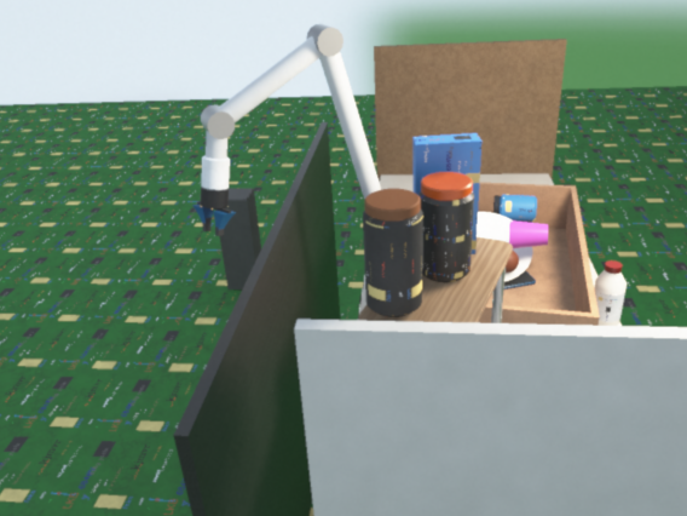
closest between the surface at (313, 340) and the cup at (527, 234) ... the surface at (313, 340)
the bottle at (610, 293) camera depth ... 1.24 m
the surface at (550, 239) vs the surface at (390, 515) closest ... the surface at (390, 515)
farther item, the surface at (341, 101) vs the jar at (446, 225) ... the surface at (341, 101)
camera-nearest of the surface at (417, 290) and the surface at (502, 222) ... the surface at (417, 290)
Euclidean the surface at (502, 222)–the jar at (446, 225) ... 0.77 m
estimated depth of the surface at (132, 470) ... 1.92 m
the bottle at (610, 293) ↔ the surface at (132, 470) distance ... 1.47 m
